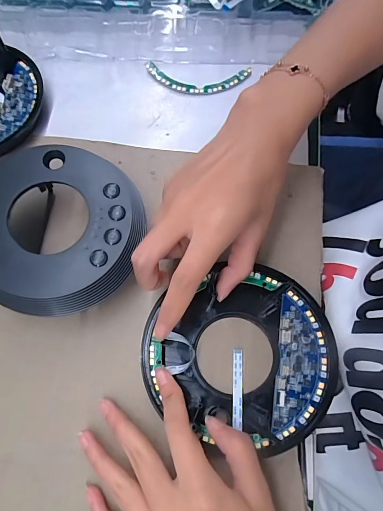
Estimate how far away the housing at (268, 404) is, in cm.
23.3
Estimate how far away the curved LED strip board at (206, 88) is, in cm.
31.3
